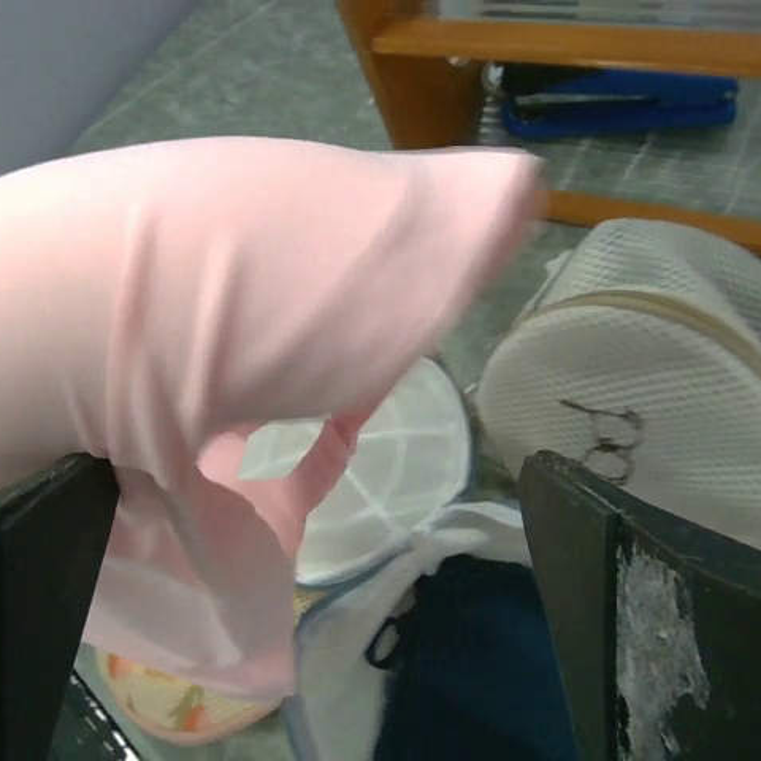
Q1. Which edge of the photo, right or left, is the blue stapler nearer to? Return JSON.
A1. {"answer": "right"}

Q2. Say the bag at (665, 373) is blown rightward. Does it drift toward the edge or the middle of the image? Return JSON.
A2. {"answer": "the edge"}

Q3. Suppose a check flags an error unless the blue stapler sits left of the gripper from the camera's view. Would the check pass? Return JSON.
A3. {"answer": "no"}

